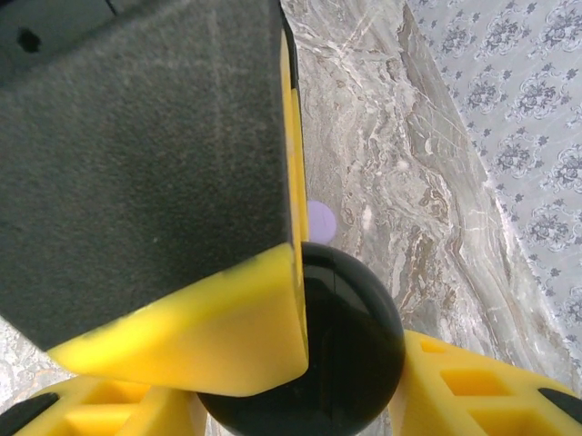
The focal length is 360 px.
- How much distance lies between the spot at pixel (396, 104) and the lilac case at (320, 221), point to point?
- 26.3 cm.
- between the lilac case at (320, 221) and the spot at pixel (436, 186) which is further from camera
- The spot at pixel (436, 186).
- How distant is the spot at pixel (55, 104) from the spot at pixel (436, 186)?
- 50.0 cm.
